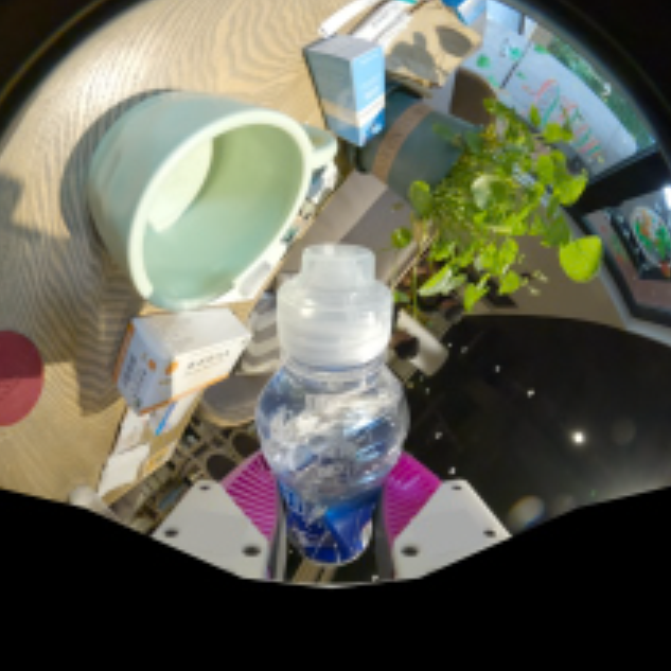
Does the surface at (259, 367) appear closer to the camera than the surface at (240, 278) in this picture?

no

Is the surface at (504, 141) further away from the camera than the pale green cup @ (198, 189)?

yes

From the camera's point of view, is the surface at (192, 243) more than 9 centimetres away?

yes

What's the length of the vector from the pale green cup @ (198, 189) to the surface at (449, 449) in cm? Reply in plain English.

Roughly 402.0 centimetres.

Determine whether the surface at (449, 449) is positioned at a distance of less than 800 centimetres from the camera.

yes

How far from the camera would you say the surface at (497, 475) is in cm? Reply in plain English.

Approximately 233.8 centimetres.

